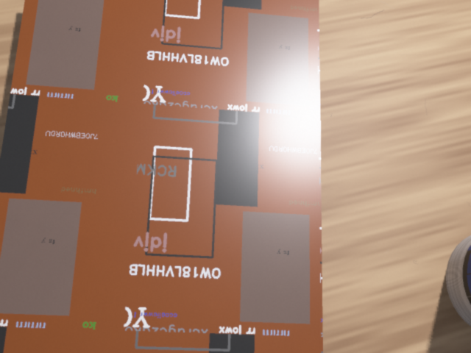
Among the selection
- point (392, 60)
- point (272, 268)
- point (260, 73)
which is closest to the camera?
point (272, 268)

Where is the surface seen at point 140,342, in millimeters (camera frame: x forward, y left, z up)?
(204, 36, -62)

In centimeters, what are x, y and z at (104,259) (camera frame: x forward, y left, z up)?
(21.1, 5.1, -3.2)

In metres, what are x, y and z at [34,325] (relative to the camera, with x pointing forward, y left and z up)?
(0.202, 0.074, -0.055)

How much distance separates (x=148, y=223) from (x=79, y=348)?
0.053 meters

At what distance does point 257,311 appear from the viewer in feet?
0.697

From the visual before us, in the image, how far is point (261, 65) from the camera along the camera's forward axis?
241mm

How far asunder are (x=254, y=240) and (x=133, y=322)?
56 mm

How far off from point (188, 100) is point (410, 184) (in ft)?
0.378

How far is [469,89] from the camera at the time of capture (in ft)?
0.924

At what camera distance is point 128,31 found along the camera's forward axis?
0.238 meters

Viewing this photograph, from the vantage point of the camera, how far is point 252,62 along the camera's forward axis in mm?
241

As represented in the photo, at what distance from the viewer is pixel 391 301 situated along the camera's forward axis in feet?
0.811

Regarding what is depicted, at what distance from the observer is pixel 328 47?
278 mm

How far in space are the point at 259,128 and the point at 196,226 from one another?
0.050 meters

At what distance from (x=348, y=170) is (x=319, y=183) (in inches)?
1.45

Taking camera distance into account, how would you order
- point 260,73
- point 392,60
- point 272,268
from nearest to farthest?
point 272,268 < point 260,73 < point 392,60

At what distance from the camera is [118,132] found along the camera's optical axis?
225 millimetres

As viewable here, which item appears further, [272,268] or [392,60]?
[392,60]

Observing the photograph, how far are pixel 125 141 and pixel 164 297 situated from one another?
65 millimetres

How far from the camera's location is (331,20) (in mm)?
283

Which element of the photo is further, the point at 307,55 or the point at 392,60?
the point at 392,60
